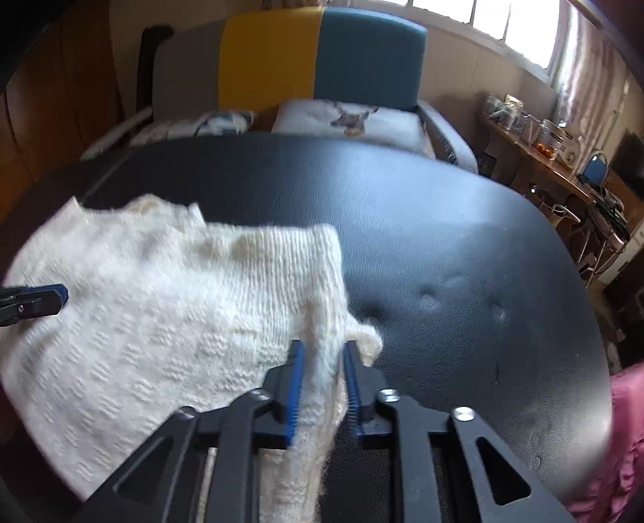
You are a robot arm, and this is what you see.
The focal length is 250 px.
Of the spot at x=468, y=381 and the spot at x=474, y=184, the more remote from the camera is the spot at x=474, y=184.
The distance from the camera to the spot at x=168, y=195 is 28.2 centimetres.
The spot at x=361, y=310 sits 20.5 centimetres from the camera.
